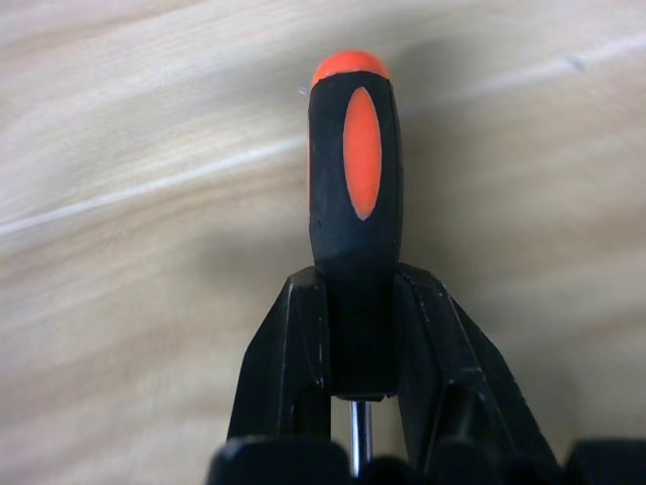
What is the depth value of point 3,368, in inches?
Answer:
5.0
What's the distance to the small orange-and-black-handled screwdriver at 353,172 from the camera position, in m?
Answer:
0.088
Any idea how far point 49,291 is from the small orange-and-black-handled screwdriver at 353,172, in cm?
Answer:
11.4
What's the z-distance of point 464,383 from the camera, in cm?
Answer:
6.3
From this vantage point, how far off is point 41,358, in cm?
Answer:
12.7
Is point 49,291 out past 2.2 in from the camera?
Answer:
Yes.
